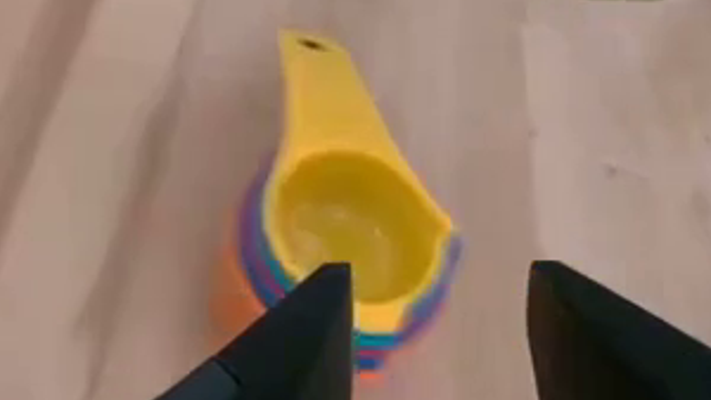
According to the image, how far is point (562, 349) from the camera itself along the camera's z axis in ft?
0.299

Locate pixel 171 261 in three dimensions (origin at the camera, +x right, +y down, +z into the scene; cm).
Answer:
(-7.1, 2.4, 30.0)

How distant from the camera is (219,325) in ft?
0.964

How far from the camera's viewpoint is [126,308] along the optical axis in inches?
11.19

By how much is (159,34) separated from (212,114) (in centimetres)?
5.0

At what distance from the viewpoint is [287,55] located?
30.1cm

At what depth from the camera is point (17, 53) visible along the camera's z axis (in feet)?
1.065

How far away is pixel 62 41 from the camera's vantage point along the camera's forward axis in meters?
0.336

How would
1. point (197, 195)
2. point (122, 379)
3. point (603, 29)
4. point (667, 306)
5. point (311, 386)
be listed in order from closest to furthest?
point (311, 386), point (122, 379), point (197, 195), point (667, 306), point (603, 29)

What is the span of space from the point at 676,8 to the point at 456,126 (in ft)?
0.815

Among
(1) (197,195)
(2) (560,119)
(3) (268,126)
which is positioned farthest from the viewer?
(2) (560,119)

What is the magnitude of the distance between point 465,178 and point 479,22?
4.72 inches

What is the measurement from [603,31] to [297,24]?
21.4 centimetres

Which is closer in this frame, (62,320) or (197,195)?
(62,320)

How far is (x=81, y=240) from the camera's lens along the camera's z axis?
0.291 meters

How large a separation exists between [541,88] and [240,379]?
0.395 meters

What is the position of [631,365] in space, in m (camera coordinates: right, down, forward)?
(0.026, 0.016, 0.074)

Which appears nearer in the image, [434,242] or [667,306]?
[434,242]

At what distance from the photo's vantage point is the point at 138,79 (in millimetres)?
340

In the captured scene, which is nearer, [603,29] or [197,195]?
[197,195]

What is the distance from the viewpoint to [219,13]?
14.90 inches

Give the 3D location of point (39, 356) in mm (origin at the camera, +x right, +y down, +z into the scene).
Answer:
(-108, 53, 265)
